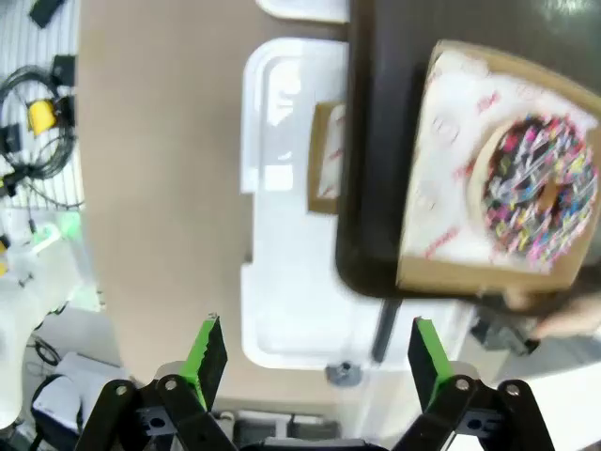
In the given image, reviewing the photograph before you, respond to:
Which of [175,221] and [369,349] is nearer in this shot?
[175,221]

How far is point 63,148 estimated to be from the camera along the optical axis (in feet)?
1.698

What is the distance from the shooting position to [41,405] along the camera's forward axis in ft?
4.287

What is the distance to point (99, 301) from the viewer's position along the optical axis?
0.661m

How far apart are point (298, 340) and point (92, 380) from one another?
5.901ft

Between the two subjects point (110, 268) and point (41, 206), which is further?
point (41, 206)

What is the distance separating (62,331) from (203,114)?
204.2 centimetres

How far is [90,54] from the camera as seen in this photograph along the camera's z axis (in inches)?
13.45

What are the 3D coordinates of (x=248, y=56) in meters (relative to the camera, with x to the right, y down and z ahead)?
(-0.061, -0.204, 0.355)

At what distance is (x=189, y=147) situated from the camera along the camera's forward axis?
397mm

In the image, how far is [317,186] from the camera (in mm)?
407

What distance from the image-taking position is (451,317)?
1.602ft

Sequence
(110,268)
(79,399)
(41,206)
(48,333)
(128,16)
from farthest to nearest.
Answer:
(48,333) → (79,399) → (41,206) → (110,268) → (128,16)

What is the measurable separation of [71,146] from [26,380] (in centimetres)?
264.4

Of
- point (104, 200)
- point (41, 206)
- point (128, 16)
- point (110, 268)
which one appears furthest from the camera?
point (41, 206)

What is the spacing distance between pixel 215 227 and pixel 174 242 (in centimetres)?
6.6

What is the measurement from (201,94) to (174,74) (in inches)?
1.73

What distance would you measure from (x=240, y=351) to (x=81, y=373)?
5.804ft

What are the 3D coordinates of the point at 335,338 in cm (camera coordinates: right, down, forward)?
(5.3, 16.1, 50.2)

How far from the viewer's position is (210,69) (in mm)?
359

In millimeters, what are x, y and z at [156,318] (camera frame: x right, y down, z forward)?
(-232, 136, 502)

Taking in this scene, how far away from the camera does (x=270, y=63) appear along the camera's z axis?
0.340 m

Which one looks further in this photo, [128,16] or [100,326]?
[100,326]
